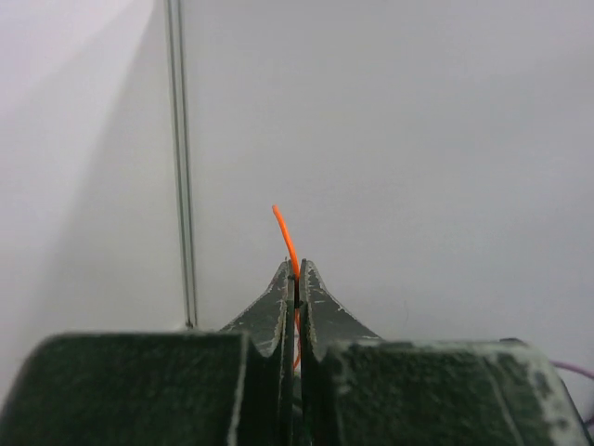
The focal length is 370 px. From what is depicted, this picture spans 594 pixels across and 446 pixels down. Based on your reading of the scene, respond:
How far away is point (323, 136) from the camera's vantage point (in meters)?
0.763

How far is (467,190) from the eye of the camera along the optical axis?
2.246 feet

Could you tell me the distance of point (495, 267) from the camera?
71.3cm

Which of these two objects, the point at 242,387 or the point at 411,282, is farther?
the point at 411,282

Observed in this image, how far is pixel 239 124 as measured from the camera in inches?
32.74

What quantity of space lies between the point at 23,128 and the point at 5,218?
15.1 cm

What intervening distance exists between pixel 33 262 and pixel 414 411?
79.7 cm

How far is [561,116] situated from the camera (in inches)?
23.04

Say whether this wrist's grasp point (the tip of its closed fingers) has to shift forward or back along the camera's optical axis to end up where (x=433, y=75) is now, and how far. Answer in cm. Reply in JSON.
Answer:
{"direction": "forward", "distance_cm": 49.3}

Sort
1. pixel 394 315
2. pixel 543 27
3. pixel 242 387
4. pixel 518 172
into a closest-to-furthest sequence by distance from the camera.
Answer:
pixel 242 387 < pixel 543 27 < pixel 518 172 < pixel 394 315

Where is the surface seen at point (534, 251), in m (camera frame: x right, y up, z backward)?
(0.432, -0.051, -0.674)

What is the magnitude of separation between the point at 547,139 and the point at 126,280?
912 millimetres

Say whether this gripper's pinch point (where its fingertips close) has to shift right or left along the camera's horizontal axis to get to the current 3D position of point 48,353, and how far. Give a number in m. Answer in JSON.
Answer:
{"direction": "left", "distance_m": 0.021}

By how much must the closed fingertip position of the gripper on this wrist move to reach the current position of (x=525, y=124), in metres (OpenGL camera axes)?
(0.380, 0.187, -0.460)

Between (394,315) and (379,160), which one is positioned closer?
(379,160)

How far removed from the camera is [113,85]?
0.721 m

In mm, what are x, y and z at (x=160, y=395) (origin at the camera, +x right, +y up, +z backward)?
(-12, -14, -30)

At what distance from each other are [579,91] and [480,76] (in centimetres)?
14.7

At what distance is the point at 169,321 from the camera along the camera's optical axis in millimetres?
1049

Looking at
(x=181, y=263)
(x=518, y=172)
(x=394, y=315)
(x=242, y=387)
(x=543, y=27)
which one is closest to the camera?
(x=242, y=387)

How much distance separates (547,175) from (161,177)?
81.9 centimetres

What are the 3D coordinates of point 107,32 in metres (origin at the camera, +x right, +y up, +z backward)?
(-0.370, 0.362, -0.680)

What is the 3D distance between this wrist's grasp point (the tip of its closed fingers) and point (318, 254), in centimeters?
72.2

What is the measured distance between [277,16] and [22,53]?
44.0cm

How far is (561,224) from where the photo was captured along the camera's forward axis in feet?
2.100

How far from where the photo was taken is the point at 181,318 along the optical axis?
3.605ft
